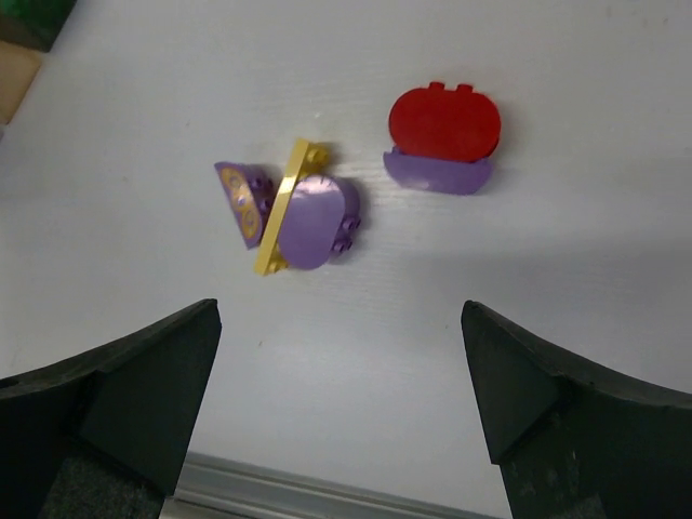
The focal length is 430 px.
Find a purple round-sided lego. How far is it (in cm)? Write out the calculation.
Position in the image: (322, 204)
Edges: (305, 268), (334, 178)
Apparent span = √((334 − 305)² + (268 − 178)²) = 95 px
Actual span ≈ 6.1 cm
Depth = focal length × actual span ÷ apparent span = 430 × 6.1 ÷ 95 = 27.6 cm
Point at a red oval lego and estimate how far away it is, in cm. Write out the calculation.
Position in the image: (436, 123)
Edges: (389, 115), (500, 127)
Apparent span = √((500 − 389)² + (127 − 115)²) = 112 px
Actual span ≈ 6.3 cm
Depth = focal length × actual span ÷ apparent span = 430 × 6.3 ÷ 112 = 24.2 cm
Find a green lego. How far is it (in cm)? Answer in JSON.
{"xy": [32, 24], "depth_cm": 33.1}
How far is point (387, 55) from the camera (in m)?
0.273
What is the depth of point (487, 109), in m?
0.232
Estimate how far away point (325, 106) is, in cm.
29.1
